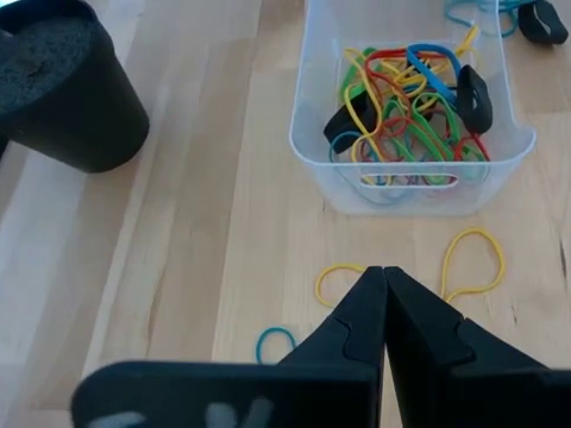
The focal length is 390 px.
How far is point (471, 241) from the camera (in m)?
0.270
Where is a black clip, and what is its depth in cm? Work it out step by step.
Pixel: (541, 27)
Edge pixels: (519, 22), (560, 22)
Size in pixels = 560 − 519 = 41 px
Real size ≈ 3.3 cm
Distance from the camera = focal length × real size / size in pixels = 390 × 3.3 / 41 = 31.4 cm
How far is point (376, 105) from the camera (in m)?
0.298
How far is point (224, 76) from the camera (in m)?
0.373
